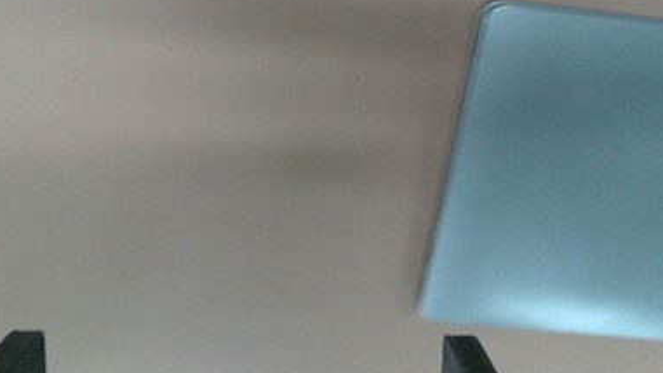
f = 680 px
Question: Right or left: which way to slide the gripper toward the laptop?
A: left
B: right
Answer: B

Question: From the fingertips, how far forward (along the gripper axis) is the laptop?
A: 16.5 centimetres
B: 35.5 centimetres
C: 24.2 centimetres
Answer: C

